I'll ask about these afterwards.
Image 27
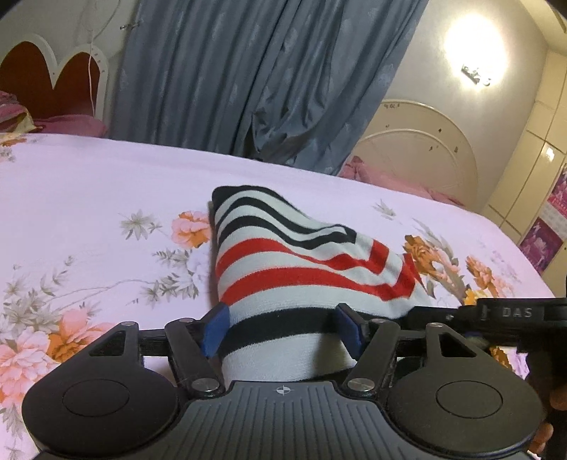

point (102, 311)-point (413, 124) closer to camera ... point (102, 311)
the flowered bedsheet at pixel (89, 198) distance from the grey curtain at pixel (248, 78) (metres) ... 1.22
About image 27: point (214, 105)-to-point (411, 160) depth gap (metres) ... 0.45
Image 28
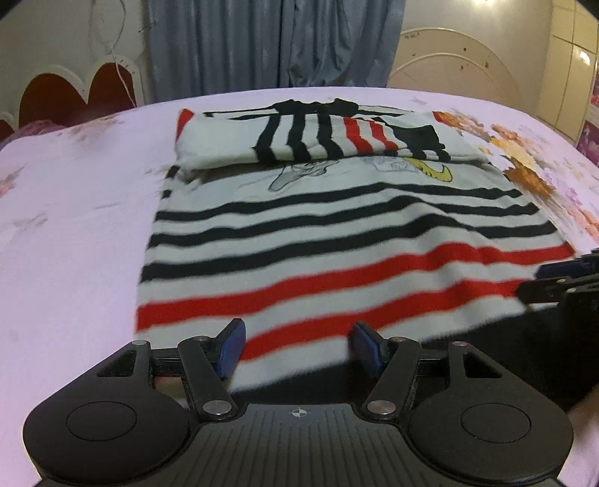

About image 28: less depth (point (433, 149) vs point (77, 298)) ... point (77, 298)
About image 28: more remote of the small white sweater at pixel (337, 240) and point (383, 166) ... point (383, 166)
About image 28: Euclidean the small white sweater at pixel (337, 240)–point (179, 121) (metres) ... 0.31
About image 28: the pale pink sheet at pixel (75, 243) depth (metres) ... 0.20
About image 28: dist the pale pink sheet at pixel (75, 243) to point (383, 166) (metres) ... 0.33
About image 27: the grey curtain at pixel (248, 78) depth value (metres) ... 1.17
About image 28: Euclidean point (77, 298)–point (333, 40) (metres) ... 1.65
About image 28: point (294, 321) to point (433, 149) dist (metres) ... 0.32
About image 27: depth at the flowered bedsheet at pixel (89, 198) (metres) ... 0.26
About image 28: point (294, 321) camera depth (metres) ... 0.16
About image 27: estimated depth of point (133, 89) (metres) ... 1.04
